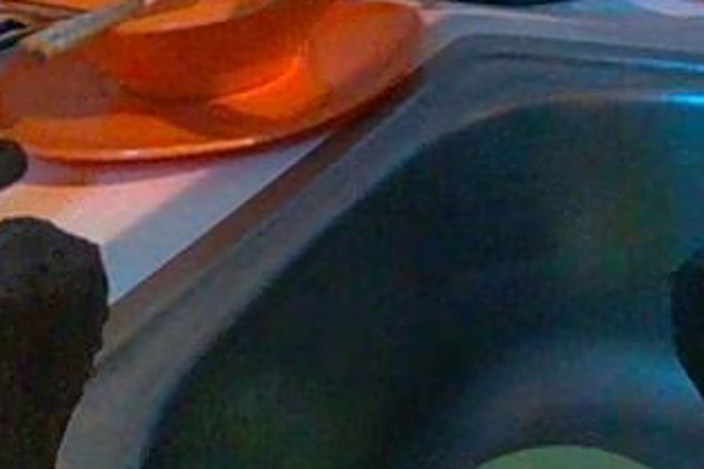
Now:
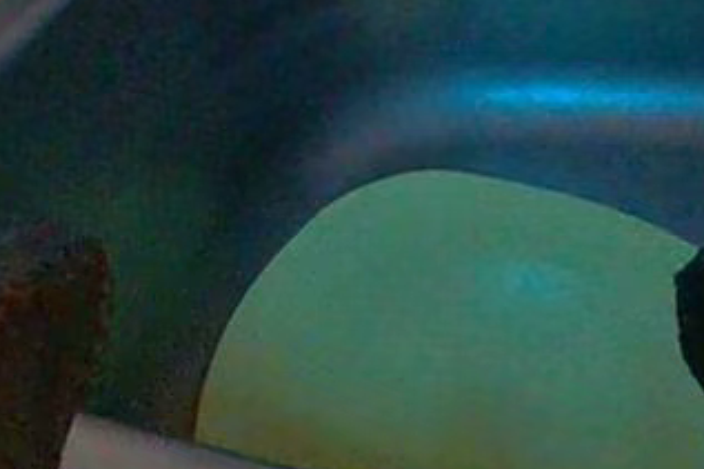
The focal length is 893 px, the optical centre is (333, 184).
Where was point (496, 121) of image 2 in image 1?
[667, 405]
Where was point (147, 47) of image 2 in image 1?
[354, 296]
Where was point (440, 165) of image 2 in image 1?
[604, 441]
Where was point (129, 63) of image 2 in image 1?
[337, 311]
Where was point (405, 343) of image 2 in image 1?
out of view
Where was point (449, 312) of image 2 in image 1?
out of view
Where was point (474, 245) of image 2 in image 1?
out of view
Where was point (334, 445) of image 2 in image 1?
out of view
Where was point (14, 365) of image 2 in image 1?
on the gripper
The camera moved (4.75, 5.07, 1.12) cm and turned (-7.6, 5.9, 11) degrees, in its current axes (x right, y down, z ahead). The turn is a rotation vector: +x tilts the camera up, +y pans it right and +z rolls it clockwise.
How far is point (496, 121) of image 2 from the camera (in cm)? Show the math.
Match in image 1: (667, 405)
Lens distortion: small
With the camera's turn undone = (667, 405) rotated by (7.6, -5.9, -11) degrees = (584, 223)
Shift in y = 223 - 121 = 102 px
Pixels from centre = 223 - 184 = 39 px
Depth = (focal length * move down - pixels from centre * move ahead) / shift = (893 * 5.07 - 39 * 1.12) / 102 = (4527.51 - 43.68) / 102 = 4483.83 / 102 = 44.0 cm
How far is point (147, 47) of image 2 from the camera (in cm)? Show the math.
Match in image 1: (354, 296)
Lens distortion: small
With the camera's turn undone = (354, 296) rotated by (7.6, -5.9, -11) degrees = (272, 180)
Shift in y = 180 - 47 = 133 px
Pixels from centre = 180 - 184 = -4 px
Depth = (focal length * move down - pixels from centre * move ahead) / shift = (893 * 5.07 - (-4) * 1.12) / 133 = (4527.51 - (-4.48)) / 133 = 4531.99 / 133 = 34.1 cm
